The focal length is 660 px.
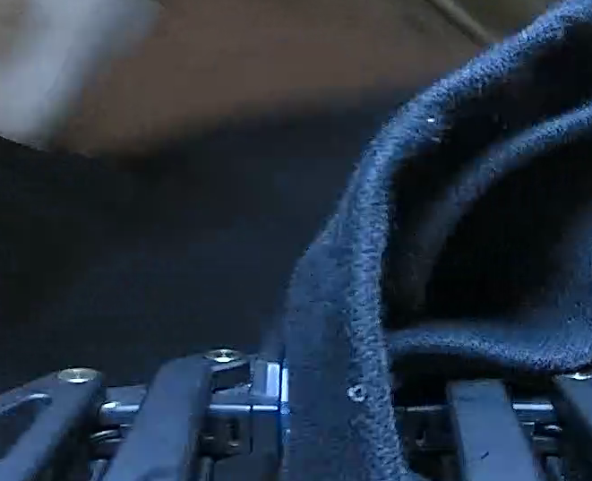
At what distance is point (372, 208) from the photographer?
0.315 feet

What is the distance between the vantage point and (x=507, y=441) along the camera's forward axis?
2.89 inches

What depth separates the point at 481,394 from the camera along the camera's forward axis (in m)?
0.086

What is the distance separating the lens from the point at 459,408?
0.270ft

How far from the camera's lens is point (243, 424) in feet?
0.321
